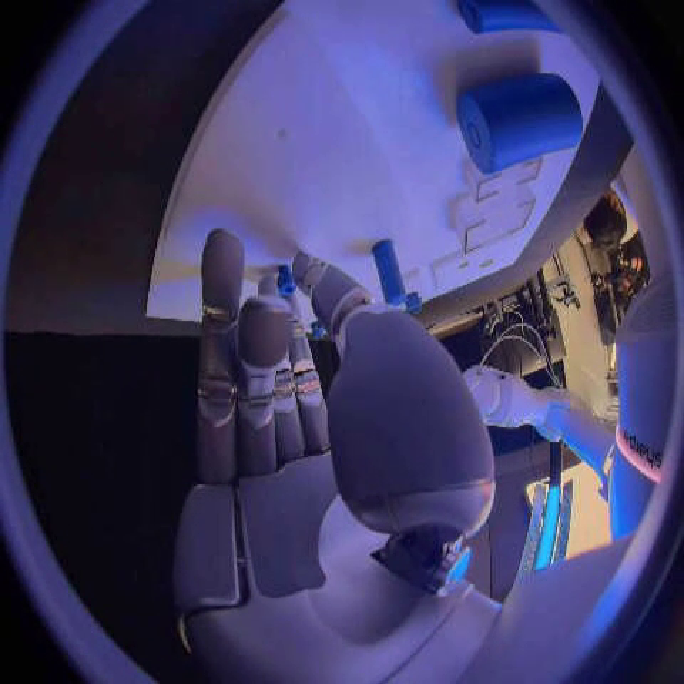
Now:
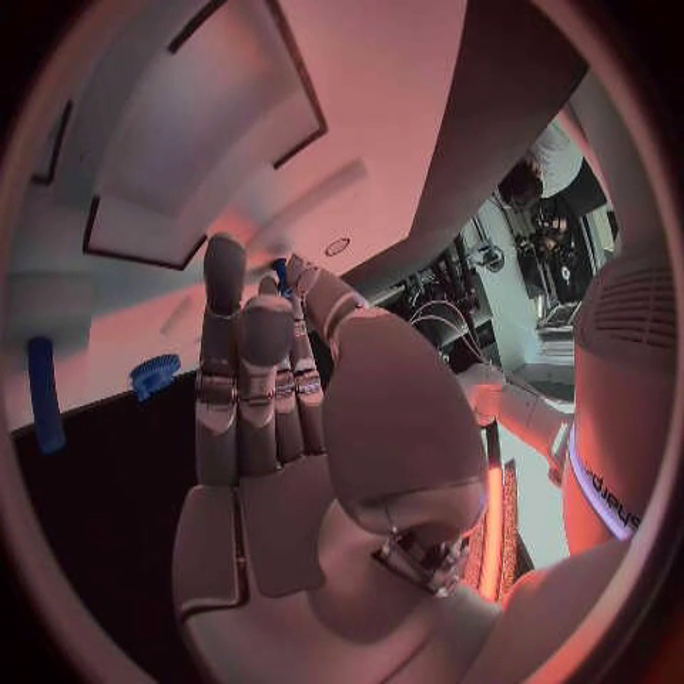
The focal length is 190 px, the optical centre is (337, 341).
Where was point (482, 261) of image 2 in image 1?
[559, 297]
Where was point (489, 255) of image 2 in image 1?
[566, 291]
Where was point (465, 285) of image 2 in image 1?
[545, 315]
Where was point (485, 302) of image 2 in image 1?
[560, 338]
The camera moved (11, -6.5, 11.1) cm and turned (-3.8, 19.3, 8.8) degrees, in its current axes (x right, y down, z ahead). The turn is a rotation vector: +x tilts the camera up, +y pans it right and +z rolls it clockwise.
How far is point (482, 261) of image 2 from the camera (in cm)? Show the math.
Match in image 1: (559, 297)
Lens distortion: too large to triangulate
Estimated depth ≈ 124.7 cm
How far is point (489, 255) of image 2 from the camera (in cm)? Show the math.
Match in image 1: (566, 291)
Lens distortion: too large to triangulate
Estimated depth ≈ 115.5 cm
